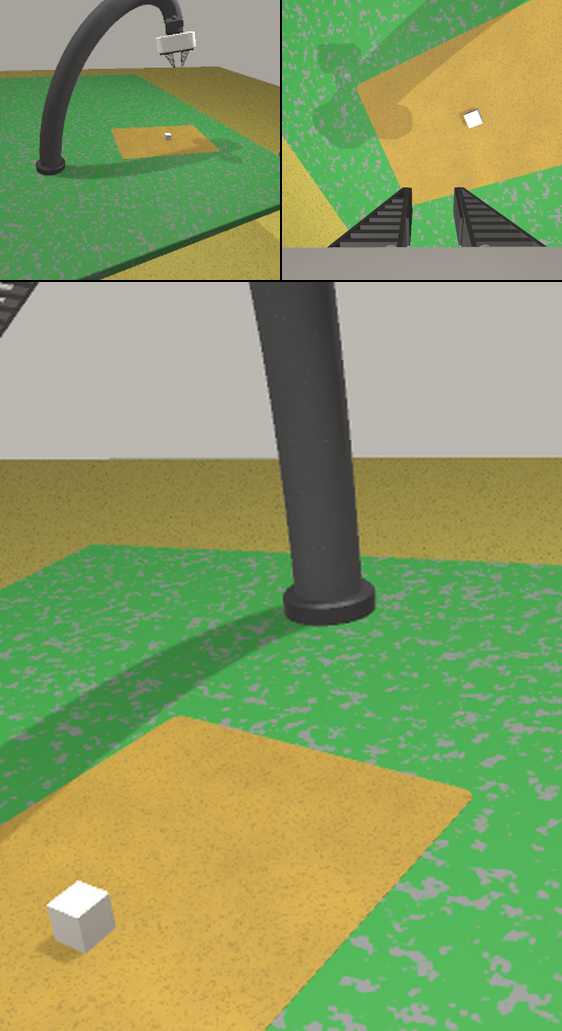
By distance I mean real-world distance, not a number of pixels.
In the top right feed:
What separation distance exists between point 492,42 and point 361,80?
0.23 metres

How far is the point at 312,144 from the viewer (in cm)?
53.2

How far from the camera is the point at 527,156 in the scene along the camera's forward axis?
0.42 metres

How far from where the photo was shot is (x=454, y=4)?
15.50 inches

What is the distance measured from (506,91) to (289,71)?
1.338ft

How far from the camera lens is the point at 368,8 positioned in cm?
43.0

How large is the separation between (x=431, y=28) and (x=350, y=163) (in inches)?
11.67

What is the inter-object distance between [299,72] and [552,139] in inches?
18.48

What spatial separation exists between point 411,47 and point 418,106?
0.10 metres

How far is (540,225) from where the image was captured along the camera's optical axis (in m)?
0.45

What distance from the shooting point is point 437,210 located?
19.51 inches

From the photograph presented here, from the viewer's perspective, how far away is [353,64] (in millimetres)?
463

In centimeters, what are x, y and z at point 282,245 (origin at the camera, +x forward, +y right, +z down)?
(171.6, -92.7, 70.0)

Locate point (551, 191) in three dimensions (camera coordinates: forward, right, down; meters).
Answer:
(0.429, 0.217, 0.086)

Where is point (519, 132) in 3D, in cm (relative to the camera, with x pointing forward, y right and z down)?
(41.7, 16.0, -1.2)

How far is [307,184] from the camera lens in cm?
152.5

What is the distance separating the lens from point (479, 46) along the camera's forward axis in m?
0.40
